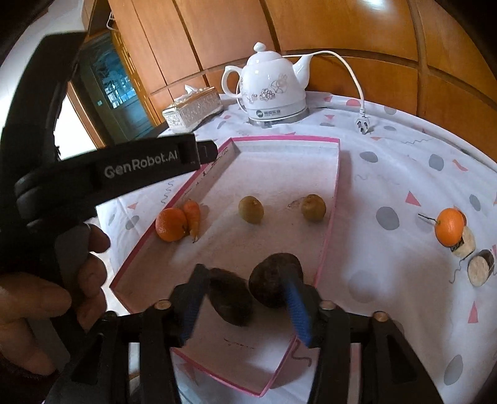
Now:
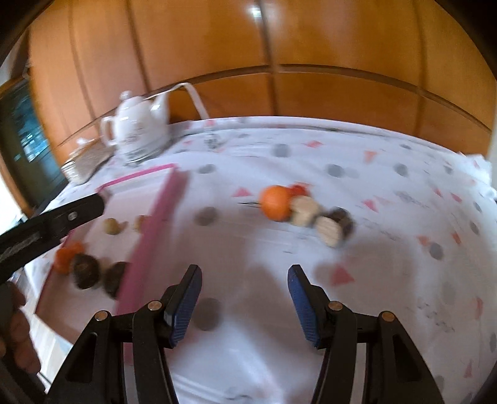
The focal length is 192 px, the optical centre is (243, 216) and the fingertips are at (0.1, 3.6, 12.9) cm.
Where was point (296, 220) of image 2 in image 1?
[460, 250]
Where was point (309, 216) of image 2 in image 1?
[470, 251]
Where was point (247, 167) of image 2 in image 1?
[409, 170]
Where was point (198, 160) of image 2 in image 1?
[355, 142]
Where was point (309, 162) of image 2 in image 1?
[457, 184]
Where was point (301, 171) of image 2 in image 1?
[453, 193]
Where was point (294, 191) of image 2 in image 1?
[464, 221]
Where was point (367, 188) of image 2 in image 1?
[494, 233]
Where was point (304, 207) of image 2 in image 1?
[468, 240]
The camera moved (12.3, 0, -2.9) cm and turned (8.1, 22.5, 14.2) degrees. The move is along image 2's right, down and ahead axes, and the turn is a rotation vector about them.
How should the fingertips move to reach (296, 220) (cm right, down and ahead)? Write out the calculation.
Same point in image 1: (460, 250)
Lens distortion: too large to triangulate
Depth ≈ 20.5 cm
Right of the camera = (x - centre x) * depth / focal length = (296 - 243) * 20.5 / 192 = 5.7 cm
Down from the camera = (y - centre y) * depth / focal length = (220 - 216) * 20.5 / 192 = 0.4 cm
Offset = (right, down, depth) - fingertips = (5.7, 0.4, 20.5) - (0.1, 3.6, 12.9) = (5.6, -3.2, 7.6) cm
Would the fingertips close on that exact spot? no
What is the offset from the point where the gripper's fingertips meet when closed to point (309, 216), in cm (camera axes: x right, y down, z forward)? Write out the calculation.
Same point in image 1: (470, 251)
Lens distortion: too large to triangulate
Depth ≈ 19.7 cm
Right of the camera ≈ 7.1 cm
Down from the camera ≈ 0.0 cm
Offset = (right, down, depth) - fingertips = (7.1, 0.0, 19.7) - (0.1, 3.6, 12.9) = (7.0, -3.6, 6.8) cm
Would the fingertips close on that exact spot? no
